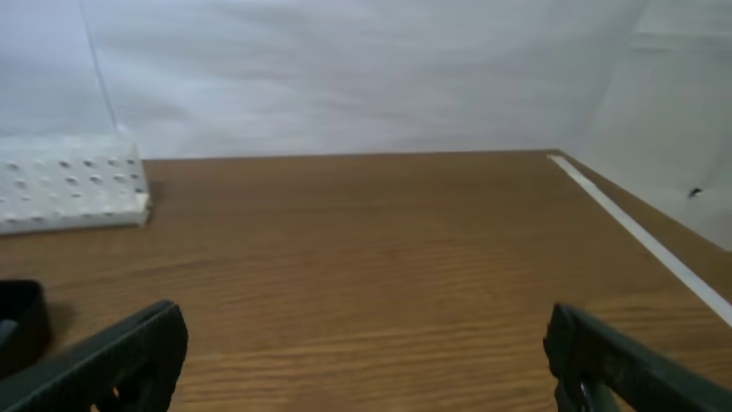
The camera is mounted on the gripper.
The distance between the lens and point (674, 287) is 39.4 cm.
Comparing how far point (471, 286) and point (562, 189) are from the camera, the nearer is point (471, 286).
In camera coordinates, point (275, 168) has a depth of 57.4 cm.
